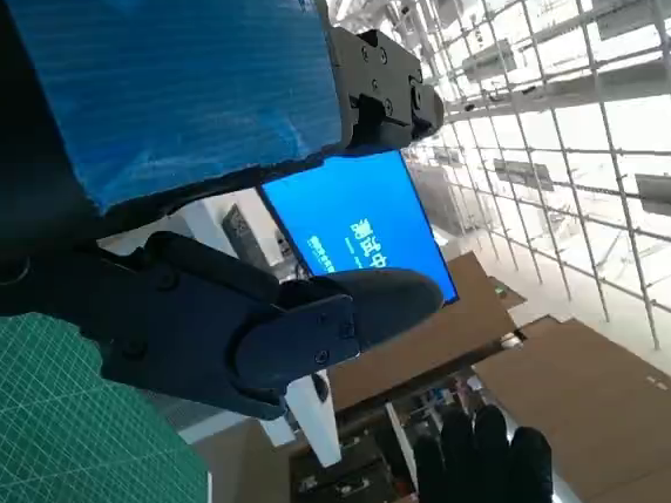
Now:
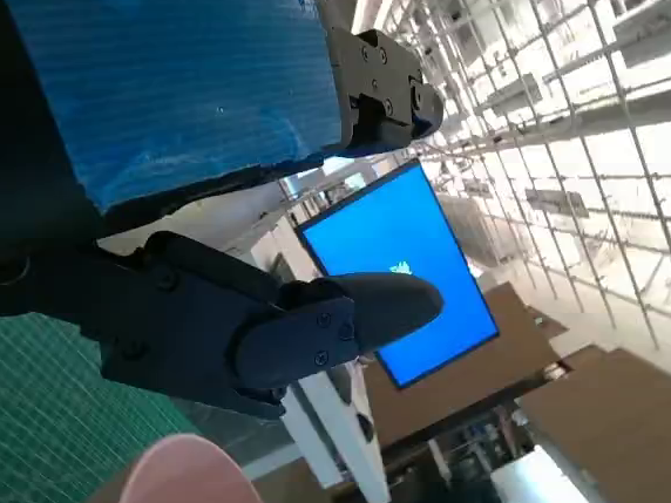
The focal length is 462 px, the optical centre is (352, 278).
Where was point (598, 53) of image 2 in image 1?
[575, 22]
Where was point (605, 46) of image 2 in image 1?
[582, 14]
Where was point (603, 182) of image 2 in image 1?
[569, 155]
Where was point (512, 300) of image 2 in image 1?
[474, 270]
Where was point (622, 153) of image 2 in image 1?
[590, 127]
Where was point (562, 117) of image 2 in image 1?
[534, 87]
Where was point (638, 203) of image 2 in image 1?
[601, 178]
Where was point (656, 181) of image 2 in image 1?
[620, 156]
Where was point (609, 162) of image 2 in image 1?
[576, 135]
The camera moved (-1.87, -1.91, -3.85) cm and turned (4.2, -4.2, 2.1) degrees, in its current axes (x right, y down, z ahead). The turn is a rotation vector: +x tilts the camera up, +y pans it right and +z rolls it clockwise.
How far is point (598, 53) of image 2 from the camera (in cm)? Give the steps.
Match in image 1: (575, 22)
Lens distortion: small
Without the rotation = (575, 22) rotated by (-4.2, 4.2, -2.1) degrees = (600, 48)
Parallax in y = 48 − 53 = -5 px, too small to triangulate
Estimated depth ≈ 309.9 cm
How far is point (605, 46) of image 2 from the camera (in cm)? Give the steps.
Match in image 1: (582, 14)
Lens distortion: small
Without the rotation = (582, 14) rotated by (-4.2, 4.2, -2.1) degrees = (606, 39)
Parallax in y = 39 − 46 = -7 px, too small to triangulate
Estimated depth ≈ 300.7 cm
